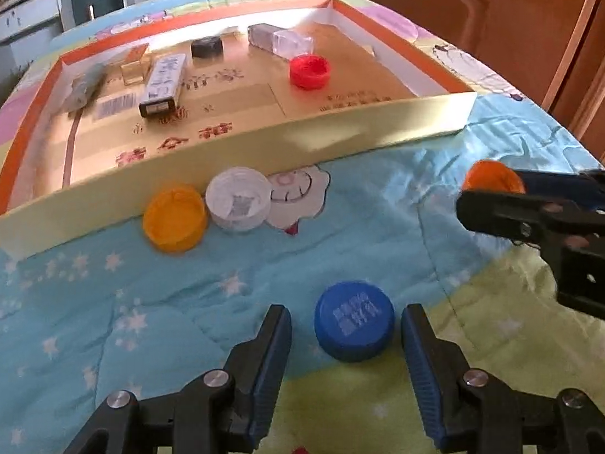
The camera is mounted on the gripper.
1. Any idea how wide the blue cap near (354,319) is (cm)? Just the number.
3.0
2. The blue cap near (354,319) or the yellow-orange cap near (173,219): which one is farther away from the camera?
yellow-orange cap
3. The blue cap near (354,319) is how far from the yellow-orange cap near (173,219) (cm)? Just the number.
9.3
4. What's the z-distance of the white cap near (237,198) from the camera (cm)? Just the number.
14.9
